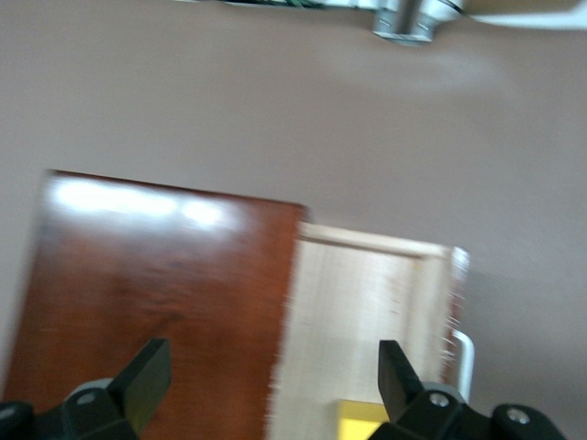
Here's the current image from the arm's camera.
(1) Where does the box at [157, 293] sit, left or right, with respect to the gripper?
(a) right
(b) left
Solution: b
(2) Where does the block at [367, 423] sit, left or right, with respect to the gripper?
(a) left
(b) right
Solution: b
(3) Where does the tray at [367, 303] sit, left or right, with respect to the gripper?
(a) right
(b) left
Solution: a
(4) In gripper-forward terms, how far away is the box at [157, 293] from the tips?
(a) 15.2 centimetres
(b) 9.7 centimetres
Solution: a
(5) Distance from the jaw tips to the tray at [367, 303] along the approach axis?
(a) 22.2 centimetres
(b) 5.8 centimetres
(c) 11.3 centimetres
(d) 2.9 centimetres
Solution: a
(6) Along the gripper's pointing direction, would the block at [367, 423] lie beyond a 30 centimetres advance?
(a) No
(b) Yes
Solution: a
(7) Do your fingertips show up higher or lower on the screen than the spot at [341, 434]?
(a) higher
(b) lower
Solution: a
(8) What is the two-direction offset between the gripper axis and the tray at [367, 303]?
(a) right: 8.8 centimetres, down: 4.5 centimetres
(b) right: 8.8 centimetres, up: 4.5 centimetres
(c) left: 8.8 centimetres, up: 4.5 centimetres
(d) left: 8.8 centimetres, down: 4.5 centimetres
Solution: a
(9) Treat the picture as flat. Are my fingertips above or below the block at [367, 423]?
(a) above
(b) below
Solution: a
